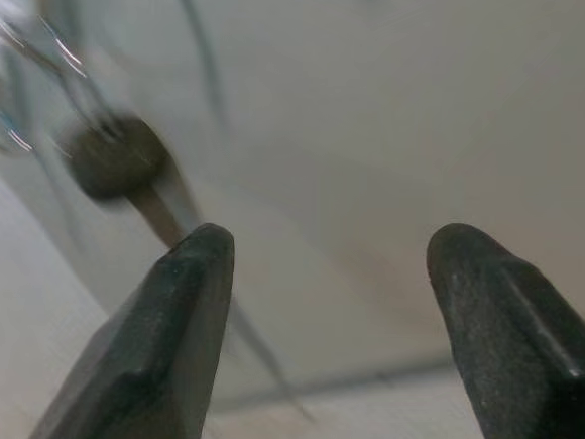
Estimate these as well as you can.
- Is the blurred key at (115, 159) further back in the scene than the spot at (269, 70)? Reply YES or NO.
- YES
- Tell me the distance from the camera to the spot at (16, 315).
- Roughly 25 cm from the viewpoint.
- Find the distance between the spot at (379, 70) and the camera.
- 10 cm.
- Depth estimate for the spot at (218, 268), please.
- It's roughly 8 cm from the lens.
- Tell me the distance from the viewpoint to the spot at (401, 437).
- Maybe 15 cm.
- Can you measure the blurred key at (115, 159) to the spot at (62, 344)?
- approx 15 cm
